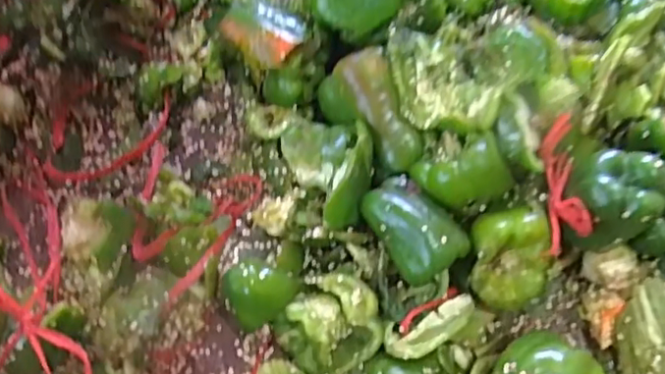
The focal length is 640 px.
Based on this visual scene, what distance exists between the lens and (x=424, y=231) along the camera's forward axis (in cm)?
48.4

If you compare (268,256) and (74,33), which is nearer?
(268,256)

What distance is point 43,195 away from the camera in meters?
0.566

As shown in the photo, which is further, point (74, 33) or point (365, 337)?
point (74, 33)

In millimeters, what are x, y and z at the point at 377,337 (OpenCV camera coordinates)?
(34, 115, 488)

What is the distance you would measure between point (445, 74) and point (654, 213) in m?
0.197

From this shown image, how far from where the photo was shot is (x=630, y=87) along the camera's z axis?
1.753 ft

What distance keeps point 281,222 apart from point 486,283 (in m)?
0.166

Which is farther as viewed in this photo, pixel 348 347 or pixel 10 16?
pixel 10 16

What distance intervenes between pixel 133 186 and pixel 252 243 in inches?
5.42

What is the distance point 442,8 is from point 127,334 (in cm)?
38.9

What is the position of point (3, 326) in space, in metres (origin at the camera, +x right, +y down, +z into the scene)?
(-0.258, 0.109, 0.493)

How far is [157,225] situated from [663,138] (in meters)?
0.408

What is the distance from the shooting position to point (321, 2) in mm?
533

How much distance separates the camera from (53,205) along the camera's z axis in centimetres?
55.8

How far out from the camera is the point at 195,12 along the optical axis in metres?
0.610

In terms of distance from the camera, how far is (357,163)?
495 mm

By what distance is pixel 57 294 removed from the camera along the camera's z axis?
513 mm

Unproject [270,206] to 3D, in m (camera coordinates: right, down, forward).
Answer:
(-0.049, 0.016, 0.506)

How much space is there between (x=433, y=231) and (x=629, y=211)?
13.8 cm

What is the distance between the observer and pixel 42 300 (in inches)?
19.34
